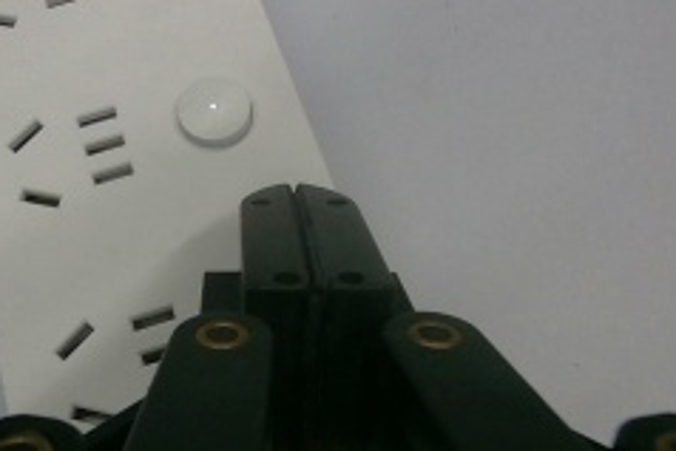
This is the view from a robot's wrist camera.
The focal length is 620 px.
Q1. Would you mind estimating how wide the round white button at column 214, row 112 is?
A1. ~0.6 in

Q2. From the camera, how far is the round white button at column 214, row 112?
A2. ~4.6 in

